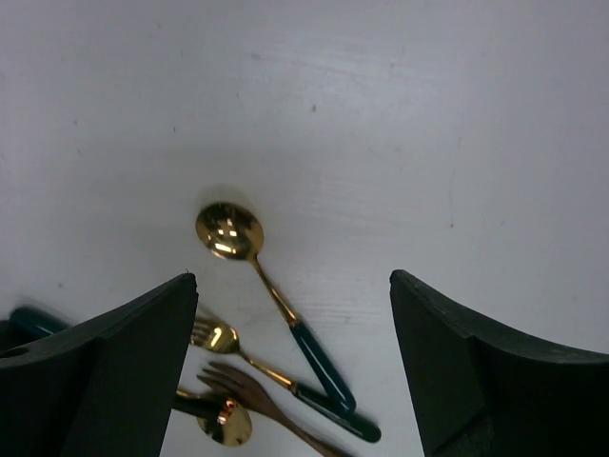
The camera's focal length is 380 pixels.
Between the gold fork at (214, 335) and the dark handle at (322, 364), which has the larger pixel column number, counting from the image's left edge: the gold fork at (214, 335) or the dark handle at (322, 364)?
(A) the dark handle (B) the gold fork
A
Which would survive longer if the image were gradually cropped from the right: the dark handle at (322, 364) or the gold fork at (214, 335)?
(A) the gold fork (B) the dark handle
A
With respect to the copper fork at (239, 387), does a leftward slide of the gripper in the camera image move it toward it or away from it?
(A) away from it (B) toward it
B
